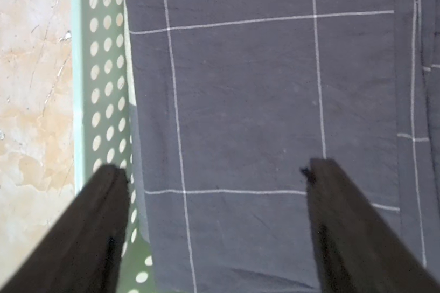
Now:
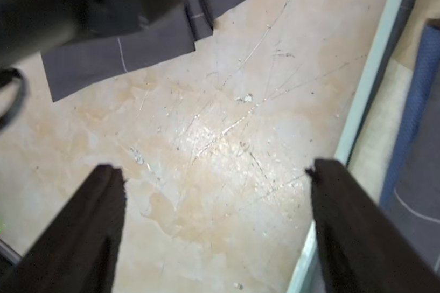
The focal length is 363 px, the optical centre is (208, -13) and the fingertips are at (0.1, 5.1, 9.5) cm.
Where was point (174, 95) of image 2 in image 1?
[11, 63]
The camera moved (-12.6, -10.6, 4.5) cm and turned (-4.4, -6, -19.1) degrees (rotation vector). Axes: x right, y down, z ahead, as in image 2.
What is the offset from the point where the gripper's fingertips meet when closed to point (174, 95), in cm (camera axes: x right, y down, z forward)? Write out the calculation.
Same point in image 1: (11, 63)
Lens distortion: small
Without the rotation = (11, 63) rotated by (4.4, 6, 19.1) degrees = (50, -27)
Shift in x = 50 − 174 = -124 px
Pixels from centre = 50 − 208 = -158 px
Depth = (focal length × move right − pixels from centre × move ahead) ÷ shift = (363 × (-12.6) − (-158) × 4.5) ÷ (-124) = (-4573.8 − (-711)) ÷ (-124) = -3862.8 ÷ (-124) = 31.2 cm
Right of the camera ≈ -2.9 cm
Down from the camera ≈ 8.7 cm
From the fingertips = (right, down, depth) − fingertips = (-2.9, 8.7, 31.2) − (0.1, 5.1, 9.5) = (-3.0, 3.6, 21.7) cm
Between the fingers? no
